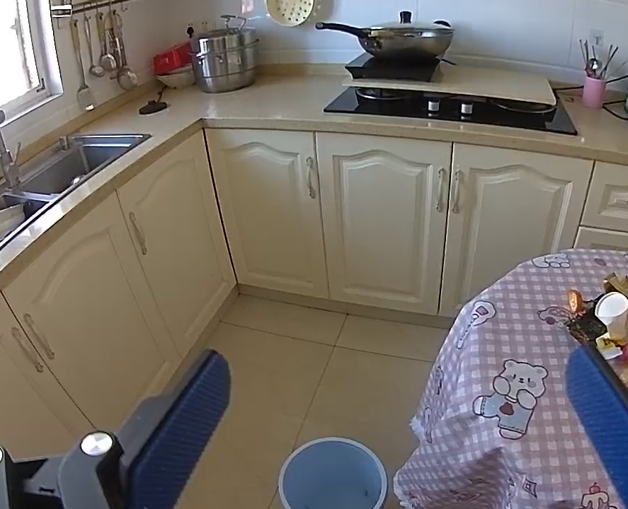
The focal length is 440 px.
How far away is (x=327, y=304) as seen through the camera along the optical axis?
1701mm

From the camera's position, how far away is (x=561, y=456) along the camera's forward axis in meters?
0.433

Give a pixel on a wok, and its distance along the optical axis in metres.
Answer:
(393,39), 1.186 metres

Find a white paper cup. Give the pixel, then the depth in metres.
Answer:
[616,314], 0.505 metres

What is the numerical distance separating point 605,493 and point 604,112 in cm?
129.6

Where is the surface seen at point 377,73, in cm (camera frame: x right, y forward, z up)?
(17.8, 123.3, 55.1)

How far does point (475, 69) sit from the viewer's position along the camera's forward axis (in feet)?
4.428

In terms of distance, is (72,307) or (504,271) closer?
(72,307)

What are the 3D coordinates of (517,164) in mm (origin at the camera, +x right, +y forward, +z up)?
(551, 1077, 247)

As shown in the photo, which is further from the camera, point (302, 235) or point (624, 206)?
point (302, 235)

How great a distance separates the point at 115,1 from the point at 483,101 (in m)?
1.498

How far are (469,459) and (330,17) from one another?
161.0cm

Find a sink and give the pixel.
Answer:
(39, 191)

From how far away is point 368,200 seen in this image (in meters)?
1.328

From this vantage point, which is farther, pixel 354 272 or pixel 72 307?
pixel 354 272

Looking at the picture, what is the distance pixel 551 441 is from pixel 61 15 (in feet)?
6.075

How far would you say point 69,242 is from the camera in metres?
0.932

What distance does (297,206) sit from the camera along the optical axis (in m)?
1.443

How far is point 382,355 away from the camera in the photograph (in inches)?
59.07

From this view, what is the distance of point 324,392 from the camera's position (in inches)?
55.11
